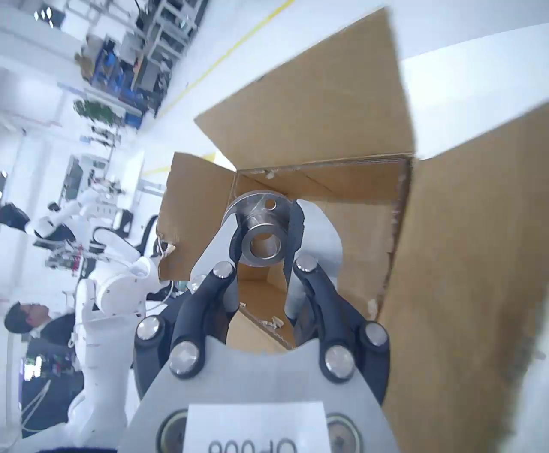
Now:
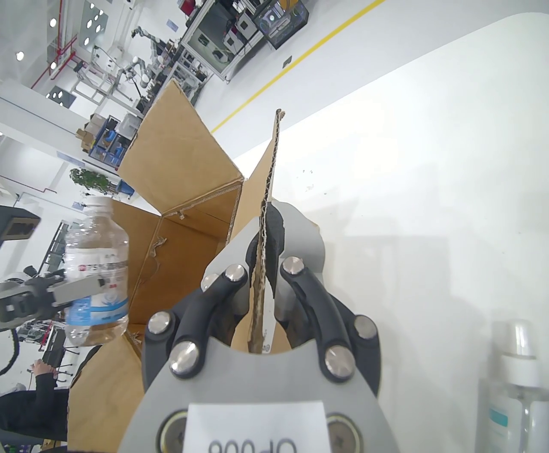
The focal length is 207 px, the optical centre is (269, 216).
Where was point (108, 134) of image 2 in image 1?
[107, 57]
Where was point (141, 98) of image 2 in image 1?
[140, 11]
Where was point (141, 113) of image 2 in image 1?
[141, 30]
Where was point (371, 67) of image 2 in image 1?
out of view
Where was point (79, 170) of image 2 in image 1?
[82, 102]
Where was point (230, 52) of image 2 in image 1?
out of view
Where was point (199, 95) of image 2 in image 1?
[206, 7]
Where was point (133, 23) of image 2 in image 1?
out of view
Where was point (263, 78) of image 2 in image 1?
out of view
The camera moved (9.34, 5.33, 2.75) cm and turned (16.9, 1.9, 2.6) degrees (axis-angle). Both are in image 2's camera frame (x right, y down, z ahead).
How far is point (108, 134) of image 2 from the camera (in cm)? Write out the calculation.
Match in image 1: (107, 57)
Lens distortion: too large to triangulate
Depth by eye ≈ 493.5 cm
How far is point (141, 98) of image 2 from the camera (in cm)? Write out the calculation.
Match in image 1: (140, 11)
Lens distortion: too large to triangulate
Depth by eye ≈ 453.2 cm
